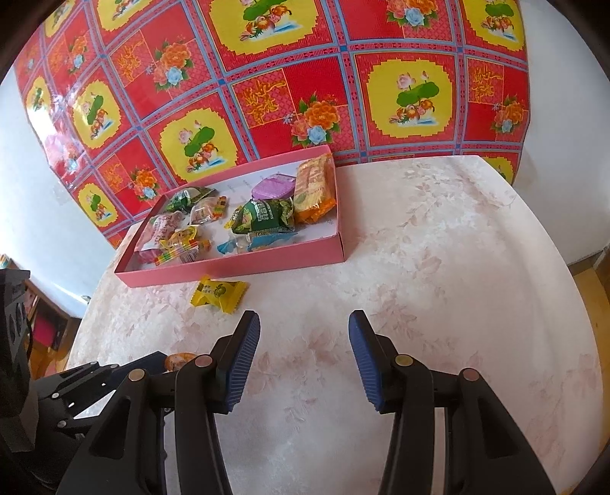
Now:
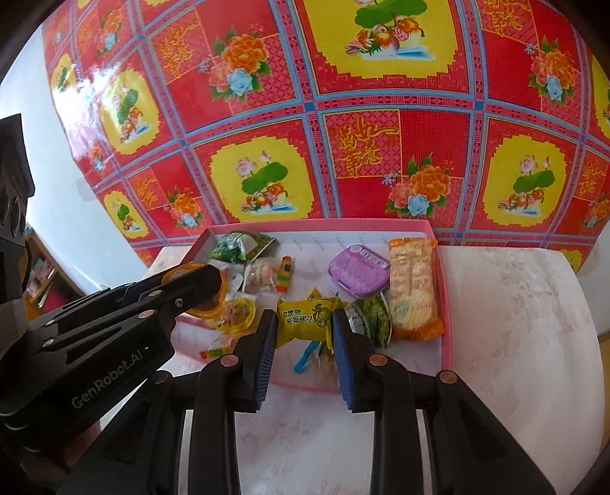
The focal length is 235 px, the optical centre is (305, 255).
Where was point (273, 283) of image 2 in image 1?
[211, 213]
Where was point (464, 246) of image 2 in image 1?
[370, 162]
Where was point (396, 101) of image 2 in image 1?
[279, 63]
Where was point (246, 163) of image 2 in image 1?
[185, 132]
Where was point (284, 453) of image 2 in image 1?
[219, 331]
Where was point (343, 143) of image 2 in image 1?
[248, 101]
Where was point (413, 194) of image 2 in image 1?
[310, 127]
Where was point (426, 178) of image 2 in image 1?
[317, 112]
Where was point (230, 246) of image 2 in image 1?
[179, 198]
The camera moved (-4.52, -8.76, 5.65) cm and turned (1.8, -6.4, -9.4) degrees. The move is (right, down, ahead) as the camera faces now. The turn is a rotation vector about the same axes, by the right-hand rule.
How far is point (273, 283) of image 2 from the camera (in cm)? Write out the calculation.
Same point in image 1: (211, 213)
Lens distortion: too large to triangulate
Depth ≈ 22.7 cm
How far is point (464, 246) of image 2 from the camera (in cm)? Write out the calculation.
Same point in image 1: (370, 162)
Lens distortion: too large to triangulate
Depth ≈ 22.5 cm
